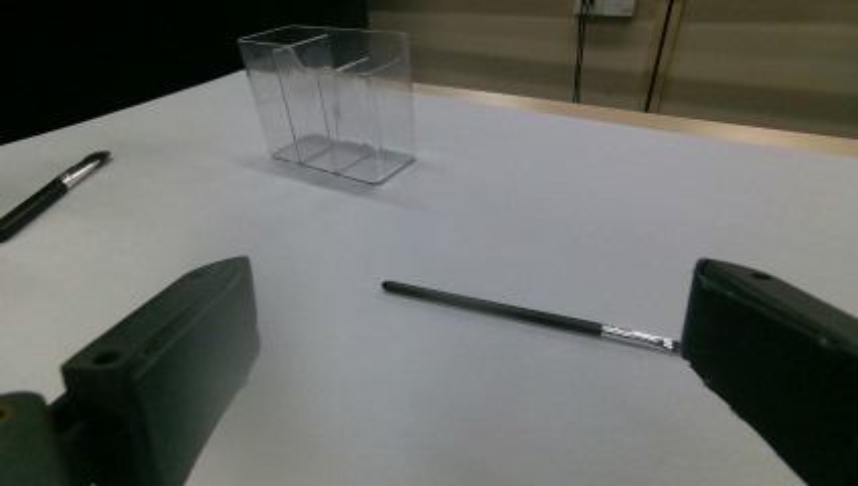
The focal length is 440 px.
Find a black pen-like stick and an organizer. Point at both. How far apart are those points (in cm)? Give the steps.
Black pen-like stick: at (531, 316), depth: about 22.0 cm
Organizer: at (328, 75), depth: about 30.4 cm
Offset in the image plane: about 19.4 cm
Depth offset = 30.4 - 22.0 = 8.4 cm
Straight-line distance = sqrt(offset in the image plane^2 + depth offset^2) = sqrt(19.4^2 + 8.4^2) = 21.1 cm
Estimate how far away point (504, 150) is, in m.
0.381
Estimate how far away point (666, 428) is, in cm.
16.8
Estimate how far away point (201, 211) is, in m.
0.326
